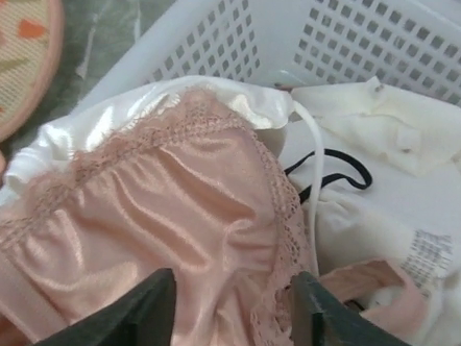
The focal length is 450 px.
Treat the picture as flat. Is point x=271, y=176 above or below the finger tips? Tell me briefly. Point x=271, y=176 appears above the finger tips in the picture.
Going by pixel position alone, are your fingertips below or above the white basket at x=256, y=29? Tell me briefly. The fingertips appear below the white basket at x=256, y=29 in the image.
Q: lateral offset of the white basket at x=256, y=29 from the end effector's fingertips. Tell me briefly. 0.9 centimetres right.
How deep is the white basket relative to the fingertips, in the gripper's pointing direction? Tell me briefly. About 23.4 centimetres along the axis.
